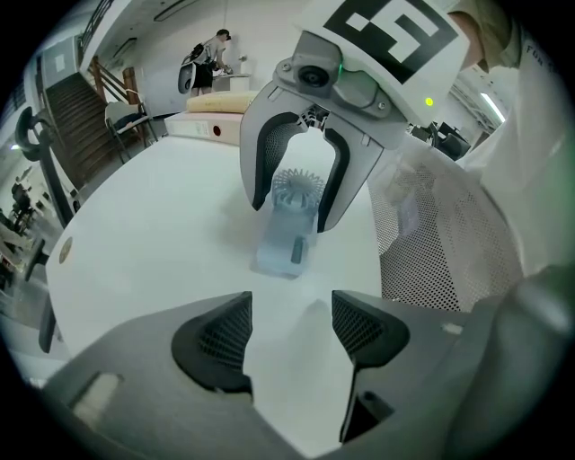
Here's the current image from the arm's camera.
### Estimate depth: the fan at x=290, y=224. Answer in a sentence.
The camera is 14.6 centimeters from the fan at x=290, y=224.

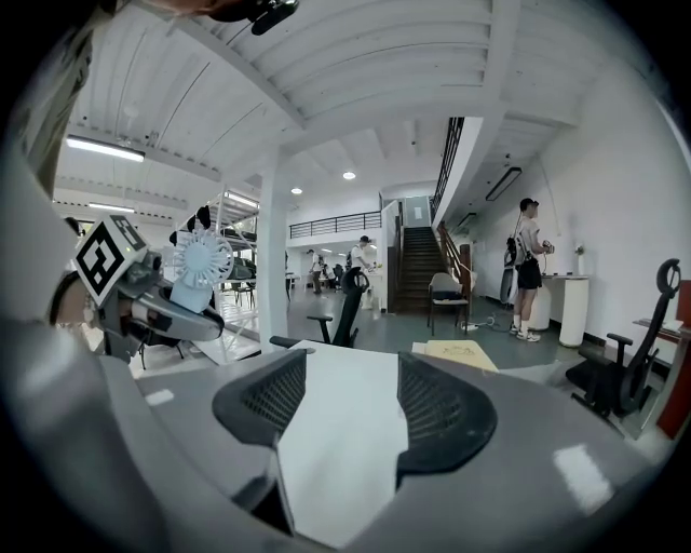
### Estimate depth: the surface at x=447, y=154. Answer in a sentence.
The camera is 284.2 centimeters from the surface at x=447, y=154.

